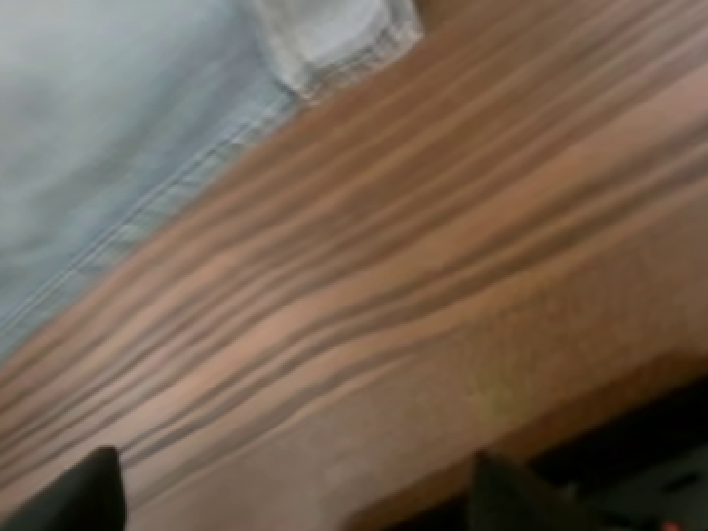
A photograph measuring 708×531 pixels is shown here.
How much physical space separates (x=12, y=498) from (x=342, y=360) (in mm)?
155

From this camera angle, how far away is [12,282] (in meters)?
0.201

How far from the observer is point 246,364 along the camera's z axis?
0.230 metres

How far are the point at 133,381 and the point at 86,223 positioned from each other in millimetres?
67

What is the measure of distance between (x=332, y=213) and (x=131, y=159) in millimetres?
63

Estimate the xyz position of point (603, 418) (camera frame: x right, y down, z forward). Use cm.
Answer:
(10.0, 6.1, 26.3)

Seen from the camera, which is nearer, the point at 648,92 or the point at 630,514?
the point at 648,92

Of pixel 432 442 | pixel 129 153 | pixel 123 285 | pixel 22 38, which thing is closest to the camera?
pixel 22 38

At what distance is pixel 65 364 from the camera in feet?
0.729

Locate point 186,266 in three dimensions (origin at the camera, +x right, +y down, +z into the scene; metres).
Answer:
(-0.055, 0.000, 0.205)

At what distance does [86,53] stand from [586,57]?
137 mm

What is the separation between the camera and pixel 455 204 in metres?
0.201

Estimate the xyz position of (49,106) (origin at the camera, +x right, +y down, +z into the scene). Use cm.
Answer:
(-8.5, -4.5, 17.0)

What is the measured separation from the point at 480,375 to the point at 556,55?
0.393 ft

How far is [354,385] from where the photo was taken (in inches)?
9.44

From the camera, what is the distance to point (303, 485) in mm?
269

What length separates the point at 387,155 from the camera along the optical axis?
18.9 cm

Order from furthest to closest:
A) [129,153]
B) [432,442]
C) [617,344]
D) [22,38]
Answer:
[432,442] → [617,344] → [129,153] → [22,38]

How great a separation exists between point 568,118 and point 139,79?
0.124 metres

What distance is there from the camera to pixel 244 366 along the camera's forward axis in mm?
229

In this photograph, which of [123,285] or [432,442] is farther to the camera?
[432,442]

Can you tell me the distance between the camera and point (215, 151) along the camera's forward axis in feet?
0.600

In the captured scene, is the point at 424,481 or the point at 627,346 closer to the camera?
the point at 627,346
